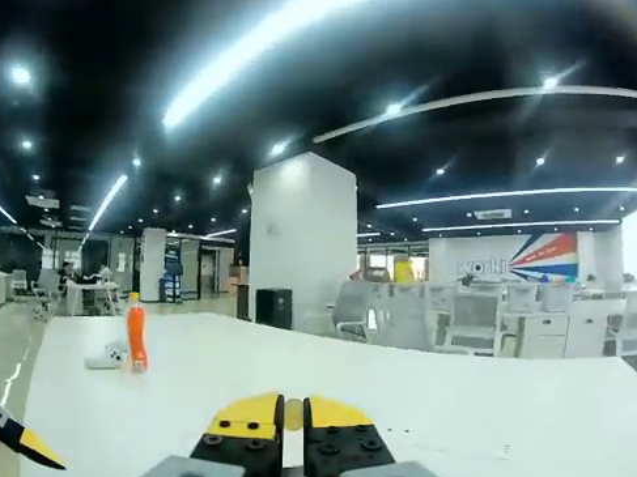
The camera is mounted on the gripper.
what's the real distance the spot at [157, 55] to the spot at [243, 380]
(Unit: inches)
About 99.7 inches.
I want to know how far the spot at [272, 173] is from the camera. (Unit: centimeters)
About 360.3 centimeters.
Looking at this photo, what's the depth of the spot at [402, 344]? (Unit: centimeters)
About 207.8 centimeters.
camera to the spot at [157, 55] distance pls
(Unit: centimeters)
About 168.8 centimeters.
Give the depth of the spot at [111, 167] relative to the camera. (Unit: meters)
About 3.338 meters.
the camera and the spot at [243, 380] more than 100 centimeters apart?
No.
